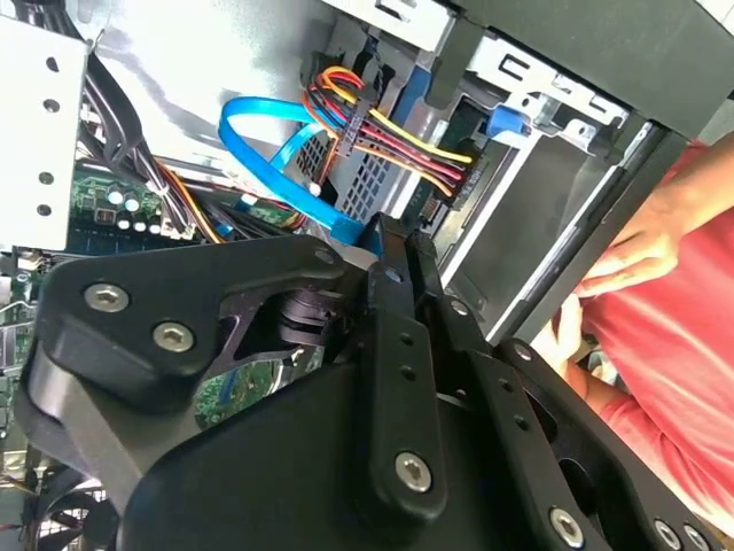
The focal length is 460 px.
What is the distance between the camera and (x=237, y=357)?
101 mm

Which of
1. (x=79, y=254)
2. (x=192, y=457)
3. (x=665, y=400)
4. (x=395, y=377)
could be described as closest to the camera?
(x=192, y=457)

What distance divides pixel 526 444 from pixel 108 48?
27.8 centimetres

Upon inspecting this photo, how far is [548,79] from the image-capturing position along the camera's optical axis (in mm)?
152

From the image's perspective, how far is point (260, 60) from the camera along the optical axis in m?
0.274

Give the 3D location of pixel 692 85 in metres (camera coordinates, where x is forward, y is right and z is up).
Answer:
(0.172, 0.125, 0.072)

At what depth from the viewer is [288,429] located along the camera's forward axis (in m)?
0.069

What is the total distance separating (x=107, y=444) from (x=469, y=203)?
163 millimetres

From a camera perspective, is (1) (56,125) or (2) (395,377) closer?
(2) (395,377)

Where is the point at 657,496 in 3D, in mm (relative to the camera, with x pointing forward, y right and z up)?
(84, 55, -42)

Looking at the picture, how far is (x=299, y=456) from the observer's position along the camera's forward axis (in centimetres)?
6.5

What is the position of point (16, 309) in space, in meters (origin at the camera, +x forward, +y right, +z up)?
(0.285, -0.221, -0.023)

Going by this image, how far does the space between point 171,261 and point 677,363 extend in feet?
2.401

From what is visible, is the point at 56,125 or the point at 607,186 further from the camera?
the point at 607,186

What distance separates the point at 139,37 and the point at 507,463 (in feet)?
0.901

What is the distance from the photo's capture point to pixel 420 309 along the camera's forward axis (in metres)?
0.130

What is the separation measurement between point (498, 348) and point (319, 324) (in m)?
0.047

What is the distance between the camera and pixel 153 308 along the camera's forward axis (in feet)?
0.238

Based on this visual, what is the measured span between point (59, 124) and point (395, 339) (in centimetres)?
10.0

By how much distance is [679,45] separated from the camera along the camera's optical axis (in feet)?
0.519

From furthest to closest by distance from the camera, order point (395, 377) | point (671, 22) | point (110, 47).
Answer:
point (110, 47), point (671, 22), point (395, 377)

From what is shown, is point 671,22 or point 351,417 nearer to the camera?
point 351,417

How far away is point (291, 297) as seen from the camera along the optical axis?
0.108 m
